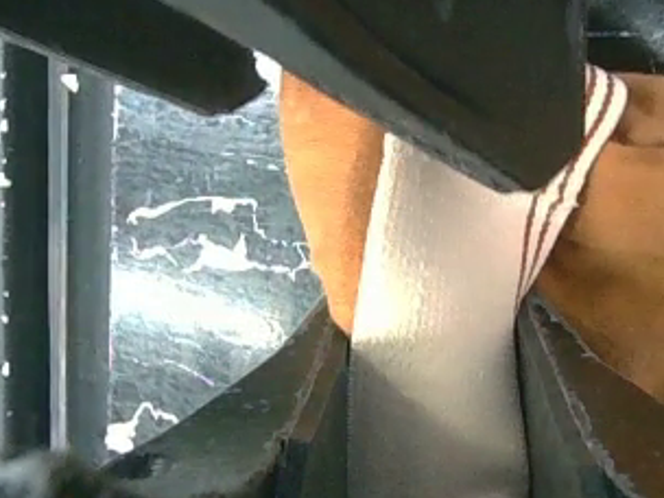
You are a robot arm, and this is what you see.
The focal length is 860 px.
Prompt: Tell me: the spot at pixel x=472, y=217 or the spot at pixel x=534, y=287, which is nearer the camera?
Response: the spot at pixel x=472, y=217

Prompt: Tell me: the spot at pixel x=182, y=402 or the spot at pixel x=337, y=62, which is nearer the camera?
Response: the spot at pixel x=337, y=62

Prompt: Tell me: the spot at pixel x=481, y=418 or the spot at pixel x=5, y=247, which is nearer the camera?
Response: the spot at pixel x=481, y=418

